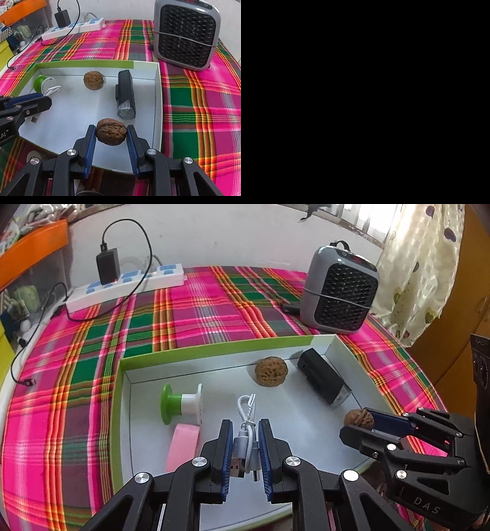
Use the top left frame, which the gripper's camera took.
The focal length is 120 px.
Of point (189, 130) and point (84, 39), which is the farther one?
point (84, 39)

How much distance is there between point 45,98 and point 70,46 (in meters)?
0.230

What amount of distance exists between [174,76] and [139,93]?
0.075 meters

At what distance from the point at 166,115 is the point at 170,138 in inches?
1.26

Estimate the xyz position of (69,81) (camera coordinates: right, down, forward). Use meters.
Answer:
(-0.091, -0.029, 0.207)

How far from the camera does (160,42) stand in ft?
0.620

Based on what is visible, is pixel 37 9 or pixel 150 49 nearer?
pixel 150 49

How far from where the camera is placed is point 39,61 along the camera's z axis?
0.914ft

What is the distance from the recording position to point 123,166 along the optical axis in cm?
12.0

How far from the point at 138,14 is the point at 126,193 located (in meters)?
0.548

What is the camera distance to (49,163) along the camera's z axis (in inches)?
2.48

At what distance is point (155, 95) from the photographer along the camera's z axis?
0.170 m

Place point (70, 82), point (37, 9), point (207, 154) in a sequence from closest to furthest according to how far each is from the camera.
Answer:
point (207, 154)
point (70, 82)
point (37, 9)

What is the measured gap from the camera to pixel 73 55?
10.46 inches

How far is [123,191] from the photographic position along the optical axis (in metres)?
0.104

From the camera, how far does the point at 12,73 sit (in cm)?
26.7

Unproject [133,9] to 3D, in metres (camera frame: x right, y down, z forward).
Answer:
(0.060, -0.356, 0.407)

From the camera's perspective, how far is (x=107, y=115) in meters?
0.162

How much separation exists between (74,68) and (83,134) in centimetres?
11.8

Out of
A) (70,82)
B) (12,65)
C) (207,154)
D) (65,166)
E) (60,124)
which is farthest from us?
(12,65)

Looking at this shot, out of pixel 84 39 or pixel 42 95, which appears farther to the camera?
pixel 84 39

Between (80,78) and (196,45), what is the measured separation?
20.7cm

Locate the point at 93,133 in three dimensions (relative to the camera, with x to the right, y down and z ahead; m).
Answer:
(-0.023, 0.030, 0.101)
